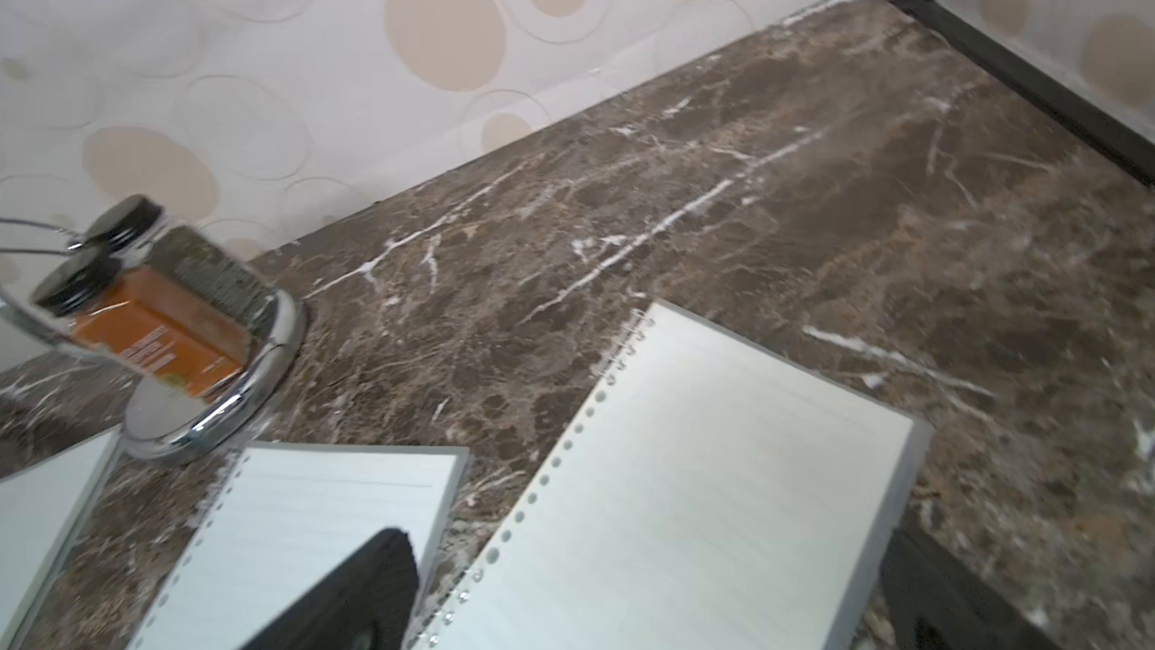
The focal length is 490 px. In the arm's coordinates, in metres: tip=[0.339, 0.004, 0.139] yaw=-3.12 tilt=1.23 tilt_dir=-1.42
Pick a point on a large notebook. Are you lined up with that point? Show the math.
Large notebook: at (668, 581)
Spot straight below the gripper: (760, 648)
Offset right in the image ~ -0.036 m
Offset up in the image ~ 0.022 m
Image right, in the arm's axes = (cos(yaw), sin(yaw)) = (cos(-3.12), sin(-3.12)) = (-1.000, -0.022)
Image up, in the arm's axes = (-sin(yaw), cos(yaw)) = (0.022, -1.000)
Move = offset right * image right + offset up * image up = -0.036 * (-1.000, -0.022) + 0.022 * (0.022, -1.000) = (0.036, -0.021) m
Target = tip + move = (0.339, 0.004) + (0.036, -0.021) = (0.375, -0.017) m
Distance to move = sqrt(0.036**2 + (-0.021)**2) = 0.042 m
Lined up (within 0.02 m)? 0.042 >= 0.02, so no
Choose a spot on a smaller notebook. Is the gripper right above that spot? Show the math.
Smaller notebook: at (306, 500)
Spot straight below the gripper: (760, 648)
Offset right in the image ~ -0.263 m
Offset up in the image ~ 0.075 m
Image right, in the arm's axes = (cos(yaw), sin(yaw)) = (cos(-3.12), sin(-3.12)) = (-1.000, -0.022)
Image up, in the arm's axes = (-sin(yaw), cos(yaw)) = (0.022, -1.000)
Move = offset right * image right + offset up * image up = -0.263 * (-1.000, -0.022) + 0.075 * (0.022, -1.000) = (0.265, -0.069) m
Target = tip + move = (0.339, 0.004) + (0.265, -0.069) = (0.604, -0.065) m
Distance to move = sqrt(0.265**2 + (-0.069)**2) = 0.274 m
Lined up (within 0.02 m)? 0.274 >= 0.02, so no
